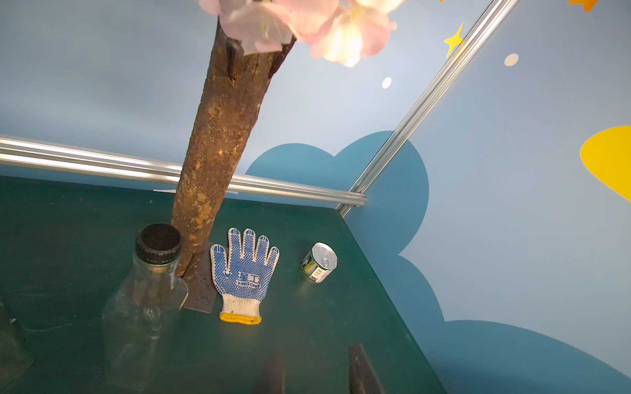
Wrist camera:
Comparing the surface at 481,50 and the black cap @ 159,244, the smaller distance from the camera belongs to the black cap @ 159,244.
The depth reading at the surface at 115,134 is 42.3 cm.
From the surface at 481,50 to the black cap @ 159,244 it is 76.0 cm.
